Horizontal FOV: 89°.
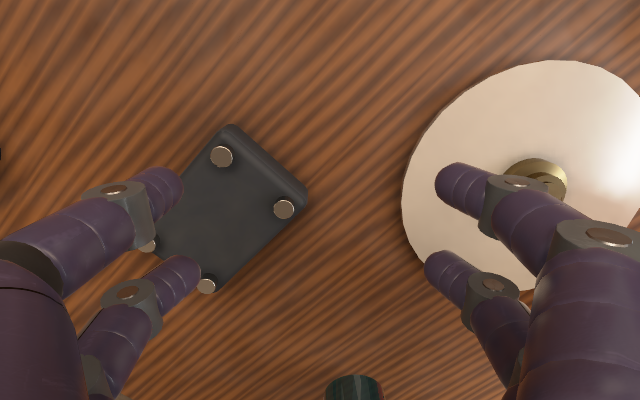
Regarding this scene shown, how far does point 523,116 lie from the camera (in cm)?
25.2

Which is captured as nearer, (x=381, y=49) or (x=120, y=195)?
(x=120, y=195)

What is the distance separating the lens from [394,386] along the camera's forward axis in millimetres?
384

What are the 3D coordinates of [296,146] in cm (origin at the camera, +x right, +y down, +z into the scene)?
(-2.0, -4.5, 27.4)

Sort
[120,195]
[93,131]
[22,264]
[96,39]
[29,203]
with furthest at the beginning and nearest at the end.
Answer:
[29,203] > [93,131] > [96,39] > [120,195] > [22,264]

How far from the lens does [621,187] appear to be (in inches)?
10.84

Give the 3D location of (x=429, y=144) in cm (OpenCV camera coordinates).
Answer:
(8.8, -4.4, 26.3)

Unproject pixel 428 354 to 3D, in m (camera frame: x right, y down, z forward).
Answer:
(0.120, 0.171, 0.365)

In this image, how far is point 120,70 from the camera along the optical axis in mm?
250

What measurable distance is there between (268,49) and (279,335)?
27.9cm

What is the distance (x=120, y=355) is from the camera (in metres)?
0.108

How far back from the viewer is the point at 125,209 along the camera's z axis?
0.353ft

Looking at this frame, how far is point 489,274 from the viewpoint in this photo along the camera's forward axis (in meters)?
0.140

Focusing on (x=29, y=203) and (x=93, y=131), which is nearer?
(x=93, y=131)

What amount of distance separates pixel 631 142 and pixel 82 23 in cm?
42.8

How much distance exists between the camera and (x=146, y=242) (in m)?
0.116

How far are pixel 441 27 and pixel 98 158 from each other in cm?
29.2

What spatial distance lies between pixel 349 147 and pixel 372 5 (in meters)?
0.104

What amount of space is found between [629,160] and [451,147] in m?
0.147

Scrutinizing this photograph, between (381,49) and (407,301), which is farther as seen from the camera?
(407,301)

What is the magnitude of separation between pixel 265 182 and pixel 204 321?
0.186 metres

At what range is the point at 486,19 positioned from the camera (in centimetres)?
23.8

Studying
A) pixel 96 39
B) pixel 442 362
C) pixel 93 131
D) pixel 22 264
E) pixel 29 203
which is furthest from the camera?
pixel 442 362
